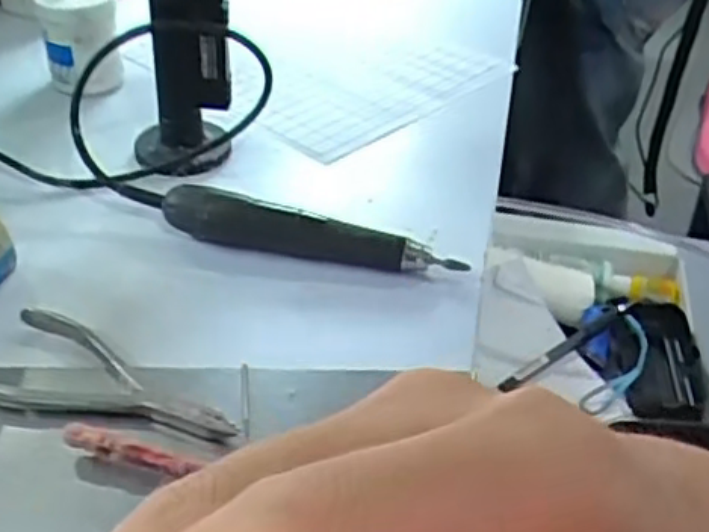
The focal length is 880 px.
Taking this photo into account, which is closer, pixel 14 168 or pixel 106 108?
pixel 14 168

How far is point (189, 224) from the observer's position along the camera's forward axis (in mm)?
491

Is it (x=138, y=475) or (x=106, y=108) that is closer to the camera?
(x=138, y=475)

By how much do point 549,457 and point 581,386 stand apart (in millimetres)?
505

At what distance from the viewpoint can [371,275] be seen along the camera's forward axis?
470 mm

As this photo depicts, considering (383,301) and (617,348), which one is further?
(617,348)

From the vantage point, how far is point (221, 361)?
0.420m

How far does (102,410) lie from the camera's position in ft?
1.266

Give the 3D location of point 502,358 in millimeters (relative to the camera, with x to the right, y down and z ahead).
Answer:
(105, 66, 623)

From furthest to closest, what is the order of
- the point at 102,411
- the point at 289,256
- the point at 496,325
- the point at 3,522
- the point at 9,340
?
the point at 496,325 → the point at 289,256 → the point at 9,340 → the point at 102,411 → the point at 3,522

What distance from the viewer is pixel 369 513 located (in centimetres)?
10.6

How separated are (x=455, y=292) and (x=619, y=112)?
40.44 inches

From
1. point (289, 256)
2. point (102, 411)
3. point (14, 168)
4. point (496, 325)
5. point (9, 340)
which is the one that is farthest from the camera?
point (496, 325)

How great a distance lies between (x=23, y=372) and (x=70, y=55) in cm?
30.3

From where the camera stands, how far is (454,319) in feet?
1.506

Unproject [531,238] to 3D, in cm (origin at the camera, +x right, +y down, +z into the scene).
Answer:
(15.2, -2.4, 75.2)

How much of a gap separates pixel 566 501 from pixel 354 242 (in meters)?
0.355

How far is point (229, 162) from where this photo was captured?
23.35 inches

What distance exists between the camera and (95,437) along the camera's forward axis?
0.361 meters

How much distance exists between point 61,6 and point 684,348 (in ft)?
1.695

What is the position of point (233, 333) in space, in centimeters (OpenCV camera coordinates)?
(-6.1, 3.4, 44.5)

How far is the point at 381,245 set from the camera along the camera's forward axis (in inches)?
18.61

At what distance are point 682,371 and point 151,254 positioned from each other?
38.6 centimetres
